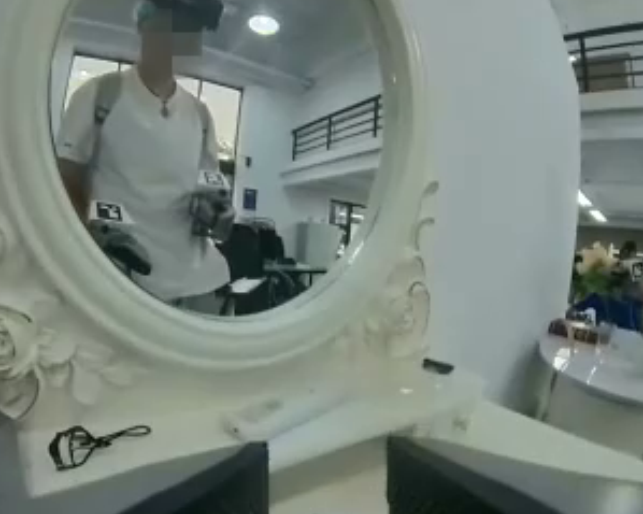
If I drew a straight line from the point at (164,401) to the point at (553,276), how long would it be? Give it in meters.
1.428 meters

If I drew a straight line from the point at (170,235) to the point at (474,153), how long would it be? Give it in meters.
0.590 meters

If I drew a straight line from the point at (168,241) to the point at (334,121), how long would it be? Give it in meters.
0.279 meters

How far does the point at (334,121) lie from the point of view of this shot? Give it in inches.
17.7 inches

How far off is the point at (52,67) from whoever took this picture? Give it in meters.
0.234 meters

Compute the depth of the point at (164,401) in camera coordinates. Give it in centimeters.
30.0 centimeters

